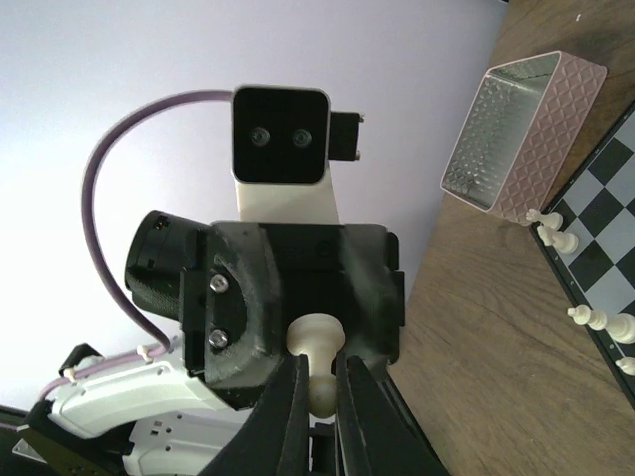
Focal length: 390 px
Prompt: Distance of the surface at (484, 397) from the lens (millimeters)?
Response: About 408 millimeters

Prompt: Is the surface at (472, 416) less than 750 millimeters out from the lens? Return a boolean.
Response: True

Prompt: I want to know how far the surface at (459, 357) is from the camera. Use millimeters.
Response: About 476 millimeters

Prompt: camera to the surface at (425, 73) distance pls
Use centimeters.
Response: About 72.1 centimeters

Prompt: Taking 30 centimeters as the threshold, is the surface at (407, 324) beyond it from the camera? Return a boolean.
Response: True

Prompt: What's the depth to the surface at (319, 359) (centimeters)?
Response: About 9.5 centimeters

